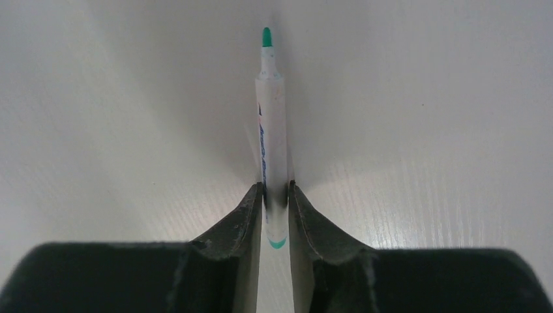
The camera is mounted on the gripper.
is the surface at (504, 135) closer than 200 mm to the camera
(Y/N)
Y
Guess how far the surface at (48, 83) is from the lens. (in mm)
137 mm
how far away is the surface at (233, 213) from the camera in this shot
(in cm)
10.1 cm
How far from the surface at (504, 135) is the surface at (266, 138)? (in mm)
111 mm
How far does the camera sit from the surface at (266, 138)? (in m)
0.131 m
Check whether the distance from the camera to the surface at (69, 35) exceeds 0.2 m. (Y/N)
N
